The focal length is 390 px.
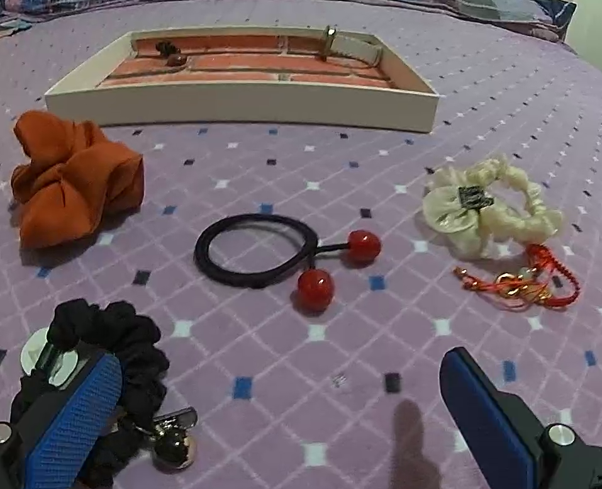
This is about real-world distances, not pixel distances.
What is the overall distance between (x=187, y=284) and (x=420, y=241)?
117 mm

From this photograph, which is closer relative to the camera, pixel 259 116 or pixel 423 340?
pixel 423 340

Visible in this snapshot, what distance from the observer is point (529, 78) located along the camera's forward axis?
535mm

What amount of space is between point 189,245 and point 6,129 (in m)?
0.268

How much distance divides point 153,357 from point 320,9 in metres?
0.903

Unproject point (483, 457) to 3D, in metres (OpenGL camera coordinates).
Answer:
(0.046, -0.053, -0.079)

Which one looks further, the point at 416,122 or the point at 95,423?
the point at 416,122

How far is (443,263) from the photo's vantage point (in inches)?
7.27

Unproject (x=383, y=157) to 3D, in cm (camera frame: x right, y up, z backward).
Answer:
(5.8, 6.1, -26.5)

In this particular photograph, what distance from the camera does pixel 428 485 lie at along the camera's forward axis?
107 millimetres

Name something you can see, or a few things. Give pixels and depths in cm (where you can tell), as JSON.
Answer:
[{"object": "red string bracelet", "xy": [523, 281]}, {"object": "cream scrunchie", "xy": [491, 206], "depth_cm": 18.5}, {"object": "orange scrunchie", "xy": [70, 184], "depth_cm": 16.4}, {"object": "purple checked cover", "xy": [340, 347], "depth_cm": 14.6}, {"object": "bell", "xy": [173, 447], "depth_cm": 10.3}, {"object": "white tray", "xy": [246, 102], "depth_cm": 28.2}]

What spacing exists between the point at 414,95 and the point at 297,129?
0.321 feet

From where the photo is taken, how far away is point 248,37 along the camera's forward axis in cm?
45.5

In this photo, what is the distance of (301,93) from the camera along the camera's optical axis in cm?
28.0

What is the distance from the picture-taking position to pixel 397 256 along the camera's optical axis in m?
0.186

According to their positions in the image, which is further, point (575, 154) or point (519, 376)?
point (575, 154)

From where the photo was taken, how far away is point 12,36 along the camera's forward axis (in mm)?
711

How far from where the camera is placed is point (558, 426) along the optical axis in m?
0.066
